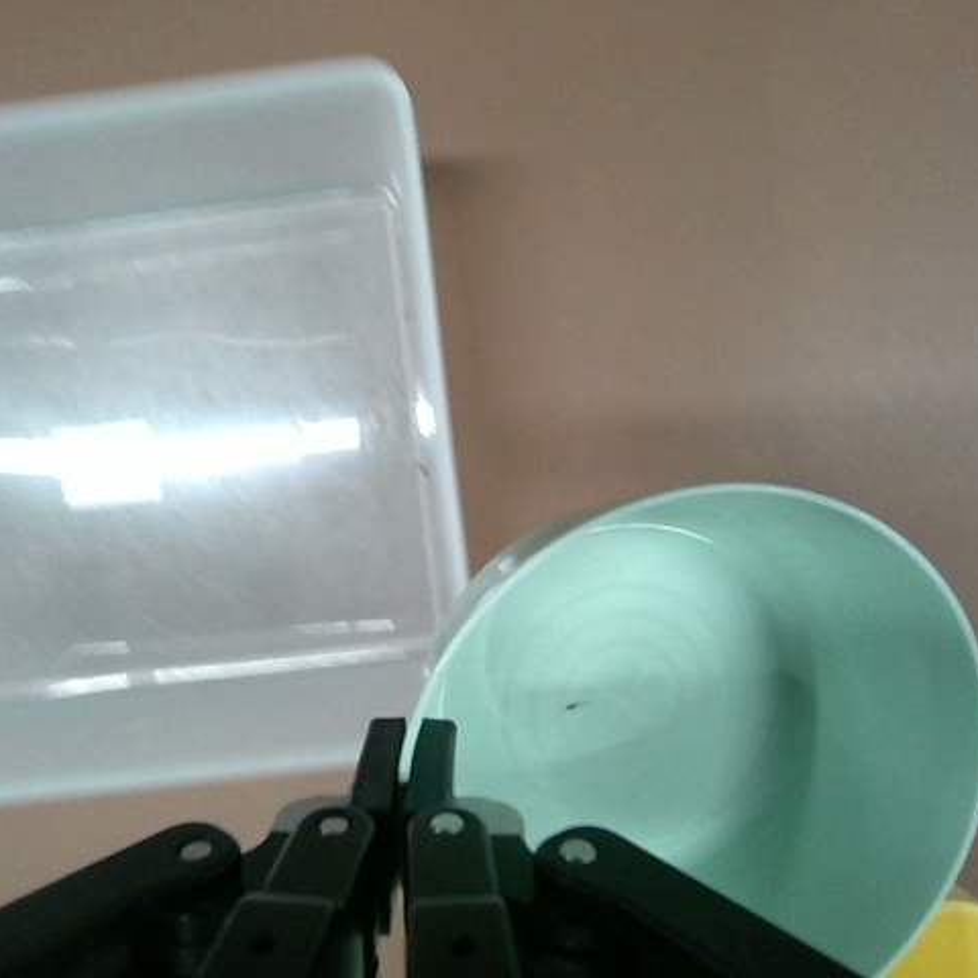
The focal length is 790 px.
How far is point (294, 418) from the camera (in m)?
0.37
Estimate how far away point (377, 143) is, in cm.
30.8
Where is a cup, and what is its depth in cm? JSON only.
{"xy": [730, 677], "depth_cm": 19.0}
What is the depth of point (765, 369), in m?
0.37
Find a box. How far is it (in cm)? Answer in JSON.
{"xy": [133, 520], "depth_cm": 37.2}
